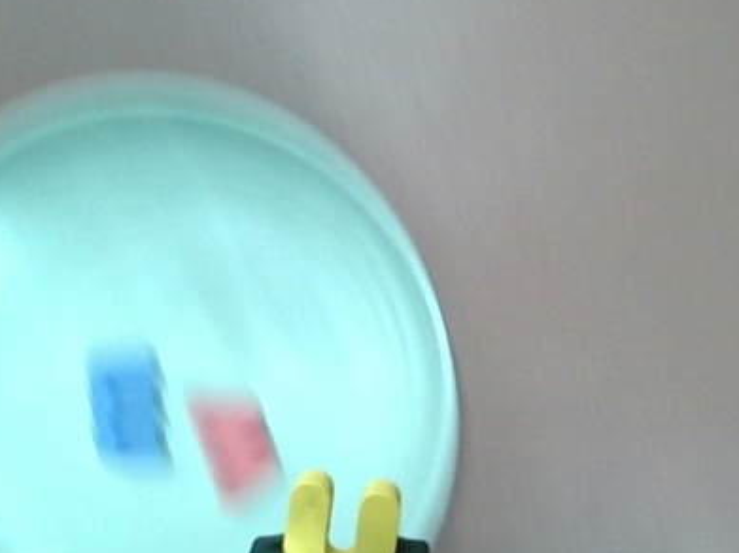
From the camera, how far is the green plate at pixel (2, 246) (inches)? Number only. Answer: 10.1
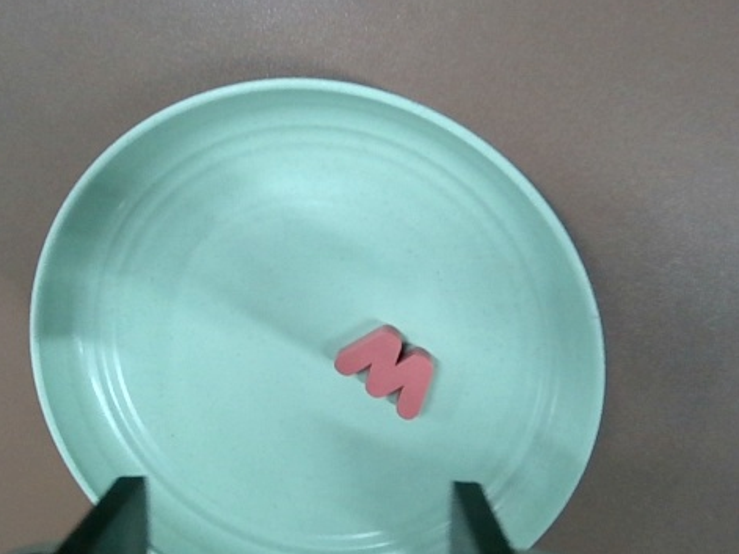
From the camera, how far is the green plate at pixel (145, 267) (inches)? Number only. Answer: 8.8
